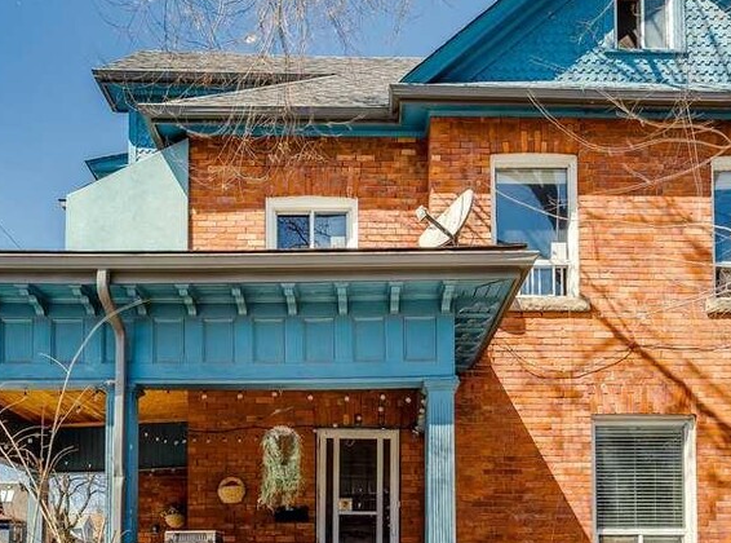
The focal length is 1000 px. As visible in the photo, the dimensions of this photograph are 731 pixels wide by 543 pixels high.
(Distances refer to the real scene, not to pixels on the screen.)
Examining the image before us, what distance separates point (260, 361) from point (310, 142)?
4165 mm

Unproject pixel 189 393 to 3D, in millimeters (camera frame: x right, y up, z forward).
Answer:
(-2053, -1429, 11702)

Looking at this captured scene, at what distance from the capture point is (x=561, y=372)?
37.7 feet

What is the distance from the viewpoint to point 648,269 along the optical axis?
38.6ft

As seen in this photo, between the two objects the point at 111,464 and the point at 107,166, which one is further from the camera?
the point at 107,166

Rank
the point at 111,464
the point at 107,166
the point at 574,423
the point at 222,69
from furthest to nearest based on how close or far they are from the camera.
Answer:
the point at 107,166
the point at 222,69
the point at 574,423
the point at 111,464

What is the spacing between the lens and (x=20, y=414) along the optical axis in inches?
523

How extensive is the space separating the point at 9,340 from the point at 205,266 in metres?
2.05

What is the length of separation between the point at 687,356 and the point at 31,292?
728 cm

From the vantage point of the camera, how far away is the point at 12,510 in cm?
1173

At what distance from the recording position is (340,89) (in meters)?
12.9

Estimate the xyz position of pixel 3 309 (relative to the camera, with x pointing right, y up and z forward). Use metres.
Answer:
(-3.23, -0.35, 9.05)

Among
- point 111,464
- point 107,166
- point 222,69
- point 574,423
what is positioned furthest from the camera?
point 107,166

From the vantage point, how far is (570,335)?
38.0 ft

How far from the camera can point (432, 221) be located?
10.8 meters

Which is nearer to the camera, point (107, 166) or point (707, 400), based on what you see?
point (707, 400)

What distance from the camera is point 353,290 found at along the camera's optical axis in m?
8.89

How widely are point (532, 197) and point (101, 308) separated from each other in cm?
546

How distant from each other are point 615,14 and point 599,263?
316 centimetres

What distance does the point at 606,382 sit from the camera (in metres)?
11.5

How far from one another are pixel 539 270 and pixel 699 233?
1984 millimetres

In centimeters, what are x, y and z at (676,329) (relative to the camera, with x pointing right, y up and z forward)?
(365, -68, 1168)

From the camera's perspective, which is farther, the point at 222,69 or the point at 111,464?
the point at 222,69
